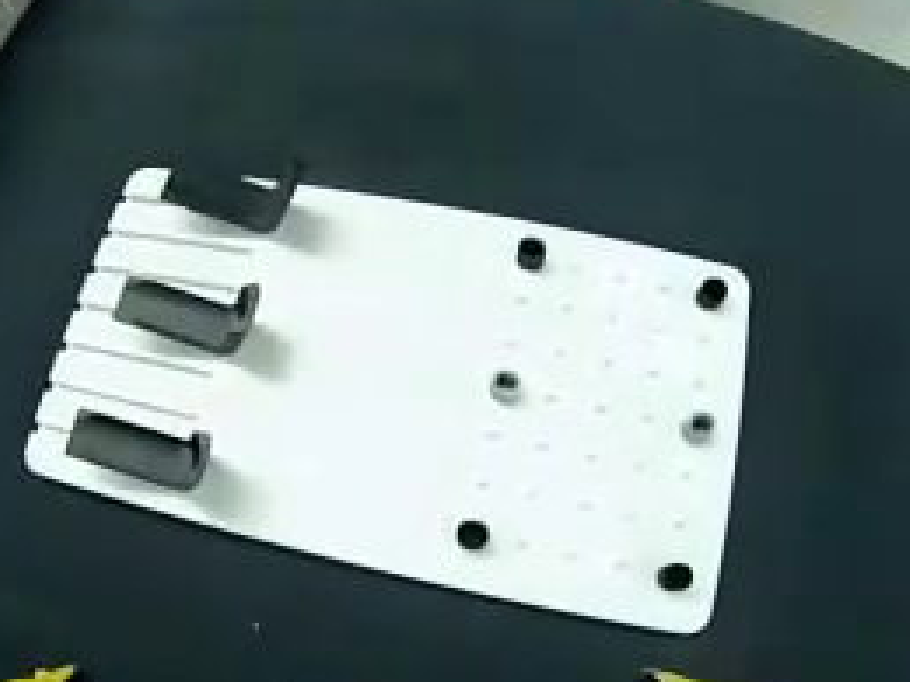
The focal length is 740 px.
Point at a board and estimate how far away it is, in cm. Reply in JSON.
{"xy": [600, 442], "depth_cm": 28.2}
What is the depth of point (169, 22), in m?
0.393
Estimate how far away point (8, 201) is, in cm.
36.8
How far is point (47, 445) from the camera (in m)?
0.313
